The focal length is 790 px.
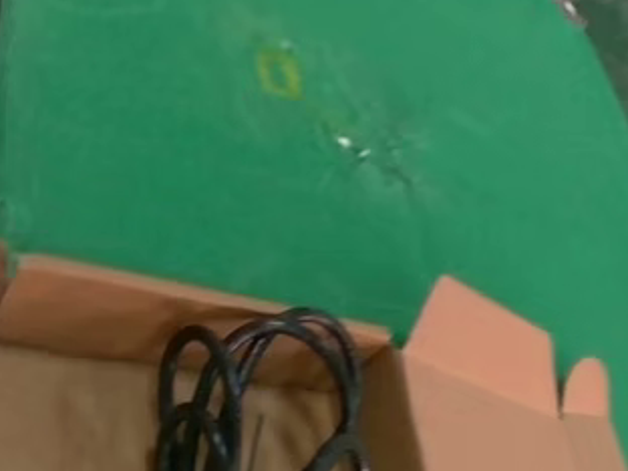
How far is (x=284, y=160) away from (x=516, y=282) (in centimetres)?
18.6

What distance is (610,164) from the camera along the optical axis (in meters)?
0.720

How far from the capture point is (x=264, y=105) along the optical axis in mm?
494

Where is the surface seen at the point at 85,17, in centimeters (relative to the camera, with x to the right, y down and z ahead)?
(-12.9, -12.3, 45.0)

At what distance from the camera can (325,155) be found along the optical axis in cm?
50.1

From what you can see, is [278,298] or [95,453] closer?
[95,453]

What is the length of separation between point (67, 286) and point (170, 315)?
0.045m

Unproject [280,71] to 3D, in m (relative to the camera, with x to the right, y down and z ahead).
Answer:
(-0.022, -0.107, 0.523)

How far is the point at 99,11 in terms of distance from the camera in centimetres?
45.9

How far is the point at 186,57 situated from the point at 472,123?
0.811 ft

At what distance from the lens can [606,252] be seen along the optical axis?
2.073 ft

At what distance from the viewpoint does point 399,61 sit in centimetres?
61.2

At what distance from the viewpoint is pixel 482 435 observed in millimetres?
394

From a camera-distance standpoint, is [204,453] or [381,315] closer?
[204,453]

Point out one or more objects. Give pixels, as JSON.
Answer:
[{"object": "cord", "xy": [268, 465]}]

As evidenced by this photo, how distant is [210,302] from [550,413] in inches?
10.17

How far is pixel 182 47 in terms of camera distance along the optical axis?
18.98 inches

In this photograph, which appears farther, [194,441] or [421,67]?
[421,67]
